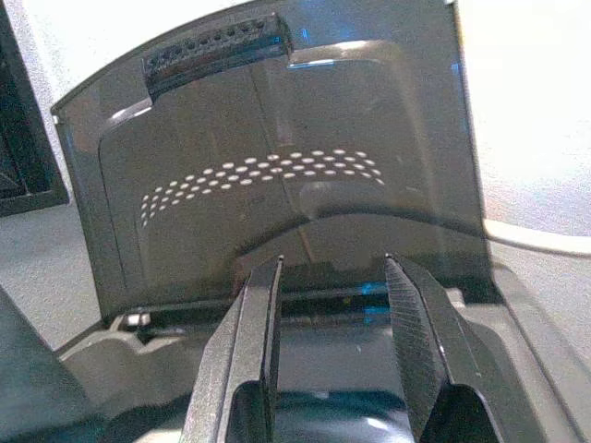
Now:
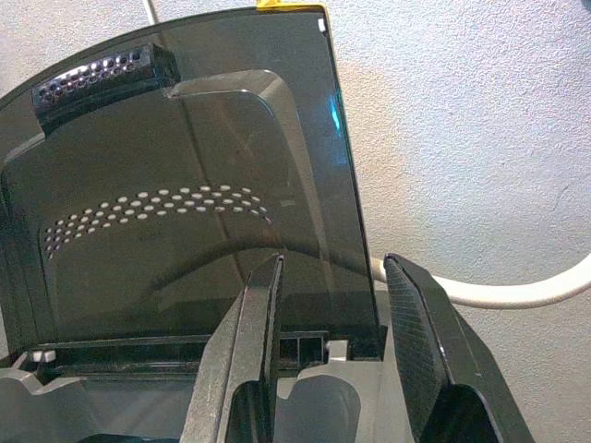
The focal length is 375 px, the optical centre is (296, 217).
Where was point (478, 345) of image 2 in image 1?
on the gripper
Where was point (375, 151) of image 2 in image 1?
hidden
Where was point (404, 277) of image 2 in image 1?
on the gripper
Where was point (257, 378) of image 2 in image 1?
on the gripper
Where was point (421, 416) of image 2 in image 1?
on the gripper
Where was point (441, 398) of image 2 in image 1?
on the gripper
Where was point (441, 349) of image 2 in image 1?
on the gripper
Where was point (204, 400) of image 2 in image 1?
on the gripper
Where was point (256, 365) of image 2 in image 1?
on the gripper
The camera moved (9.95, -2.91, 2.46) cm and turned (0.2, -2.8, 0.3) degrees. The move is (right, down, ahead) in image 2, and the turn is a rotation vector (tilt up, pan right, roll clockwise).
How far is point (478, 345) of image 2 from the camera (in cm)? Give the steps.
Same point in image 1: it moves with the camera, so can't triangulate
Depth by eye ≈ 7.5 cm
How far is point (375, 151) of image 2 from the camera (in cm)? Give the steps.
Same point in image 1: hidden, so can't triangulate
Depth by eye ≈ 47.3 cm
